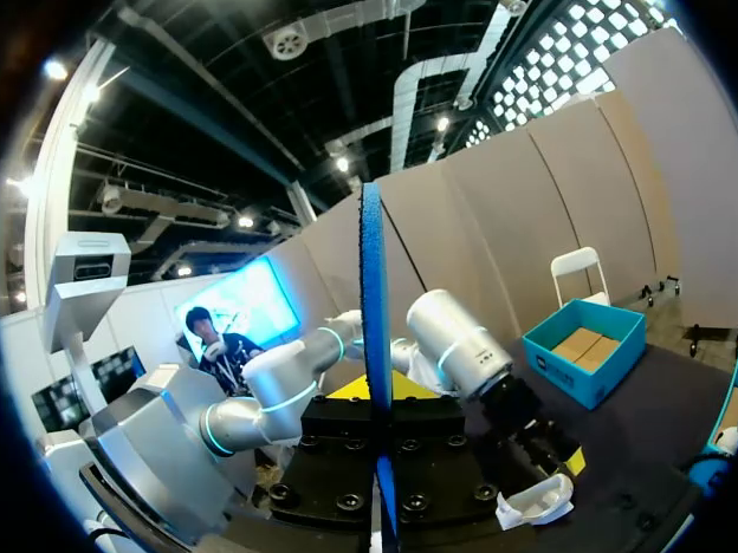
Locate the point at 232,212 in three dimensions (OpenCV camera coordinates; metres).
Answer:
(-3.349, -1.572, 5.294)

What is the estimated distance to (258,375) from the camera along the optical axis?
0.375 metres

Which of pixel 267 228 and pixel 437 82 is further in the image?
pixel 267 228

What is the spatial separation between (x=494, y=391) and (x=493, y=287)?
70.28 inches

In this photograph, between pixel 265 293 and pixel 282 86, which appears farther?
pixel 282 86

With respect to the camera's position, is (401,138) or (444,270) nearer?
(444,270)

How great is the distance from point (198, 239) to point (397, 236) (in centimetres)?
565.5

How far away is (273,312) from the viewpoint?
198.0 centimetres

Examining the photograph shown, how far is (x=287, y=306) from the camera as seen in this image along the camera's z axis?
6.605ft

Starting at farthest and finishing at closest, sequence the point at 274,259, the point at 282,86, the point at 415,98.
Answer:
the point at 415,98
the point at 282,86
the point at 274,259

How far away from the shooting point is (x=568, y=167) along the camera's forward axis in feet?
4.572

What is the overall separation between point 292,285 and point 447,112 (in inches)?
221.76

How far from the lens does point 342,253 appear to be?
6.418 feet

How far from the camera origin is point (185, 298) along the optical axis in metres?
2.668

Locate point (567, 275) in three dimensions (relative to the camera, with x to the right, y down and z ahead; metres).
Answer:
(1.671, -0.013, 1.623)

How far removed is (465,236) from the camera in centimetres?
181.6

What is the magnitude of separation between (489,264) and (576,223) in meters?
0.891

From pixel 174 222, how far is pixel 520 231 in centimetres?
612.1

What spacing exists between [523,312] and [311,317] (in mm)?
1855

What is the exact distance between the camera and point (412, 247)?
1.730 meters

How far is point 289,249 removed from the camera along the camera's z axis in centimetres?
208.6

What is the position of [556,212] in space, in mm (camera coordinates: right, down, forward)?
(1523, -542, 1569)

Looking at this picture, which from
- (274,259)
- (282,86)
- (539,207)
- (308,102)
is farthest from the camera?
(308,102)
